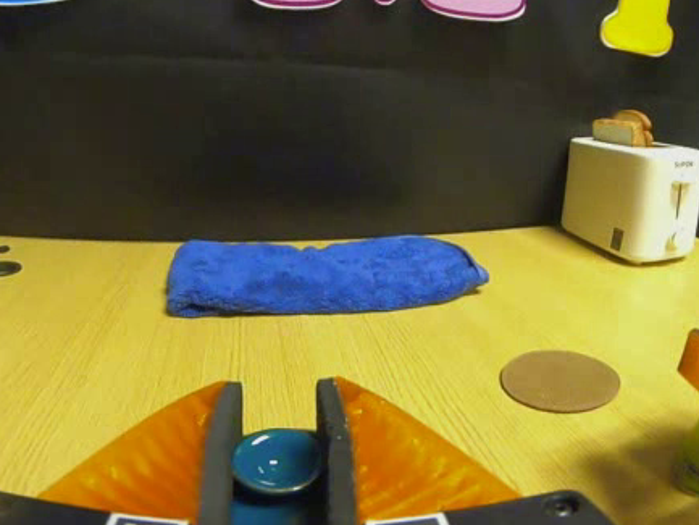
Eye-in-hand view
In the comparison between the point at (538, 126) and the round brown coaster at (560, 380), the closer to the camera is the round brown coaster at (560, 380).
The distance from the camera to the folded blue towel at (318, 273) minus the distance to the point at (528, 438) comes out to 23.9 centimeters.
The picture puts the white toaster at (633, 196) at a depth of 60.4 centimeters.
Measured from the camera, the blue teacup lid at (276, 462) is 12.0 centimeters away.
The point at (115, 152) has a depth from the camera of 57.5 centimeters.
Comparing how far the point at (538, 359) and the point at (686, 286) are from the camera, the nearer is the point at (538, 359).
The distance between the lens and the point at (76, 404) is 32.6 centimeters.
